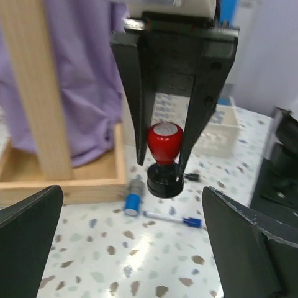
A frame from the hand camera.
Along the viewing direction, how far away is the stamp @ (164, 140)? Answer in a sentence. The stamp @ (164, 140) sits 21.7cm from the camera.
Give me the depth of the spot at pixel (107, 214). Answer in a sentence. The spot at pixel (107, 214) has a depth from the camera of 43.8cm.
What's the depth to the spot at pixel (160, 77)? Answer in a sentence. Seen from the camera, the spot at pixel (160, 77) lies at a depth of 19.3cm.
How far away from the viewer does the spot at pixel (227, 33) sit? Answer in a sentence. The depth of the spot at pixel (227, 33) is 15.9cm.
